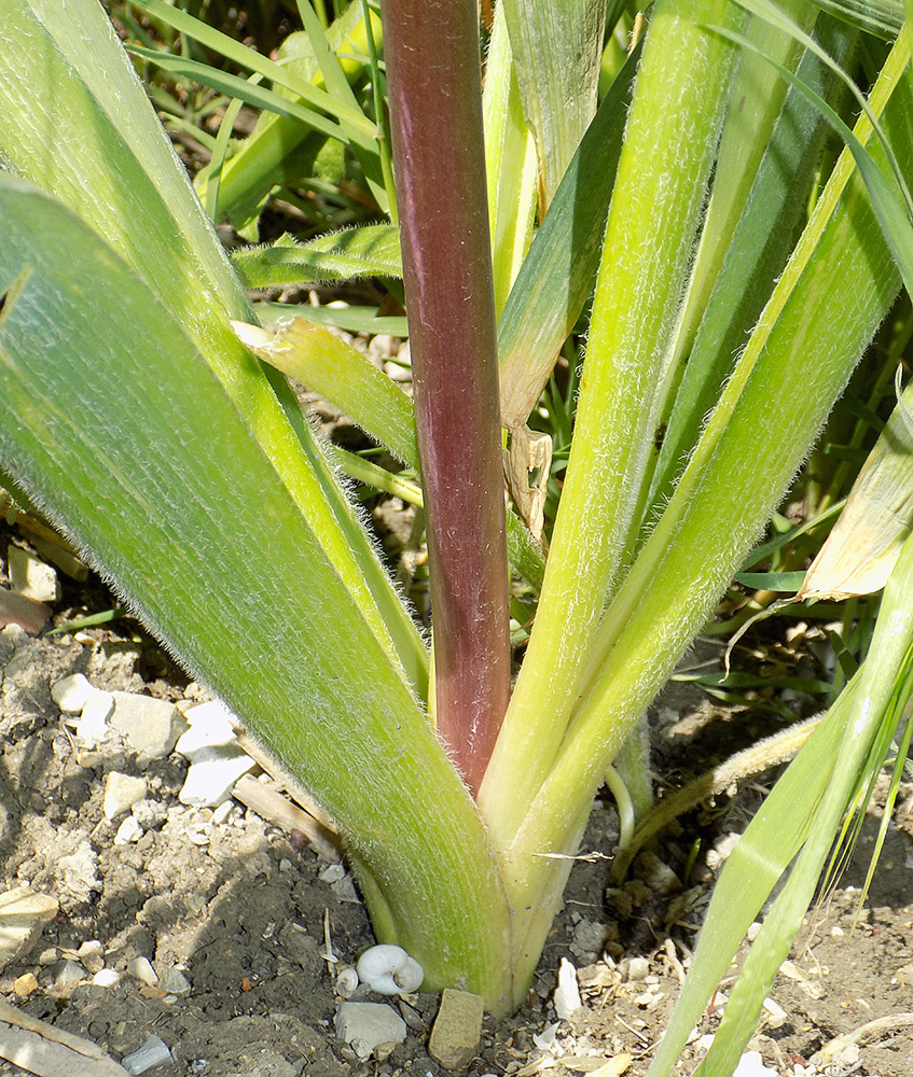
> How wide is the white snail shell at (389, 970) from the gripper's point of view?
1.2 centimetres.
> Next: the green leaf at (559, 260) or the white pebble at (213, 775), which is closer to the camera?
The green leaf.
